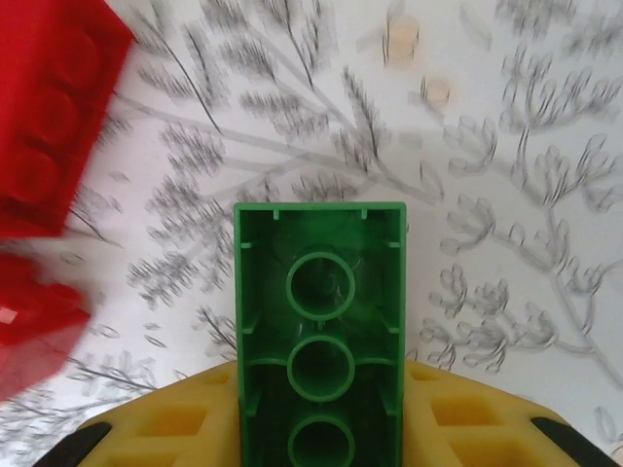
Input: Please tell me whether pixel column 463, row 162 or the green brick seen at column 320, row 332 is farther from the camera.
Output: pixel column 463, row 162
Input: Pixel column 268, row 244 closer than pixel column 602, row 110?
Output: yes
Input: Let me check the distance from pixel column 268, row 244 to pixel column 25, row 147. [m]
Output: about 0.059 m
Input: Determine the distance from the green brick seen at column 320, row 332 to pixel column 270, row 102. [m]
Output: about 0.069 m
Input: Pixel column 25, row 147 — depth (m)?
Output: about 0.085 m
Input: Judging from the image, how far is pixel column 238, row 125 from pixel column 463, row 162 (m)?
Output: about 0.067 m
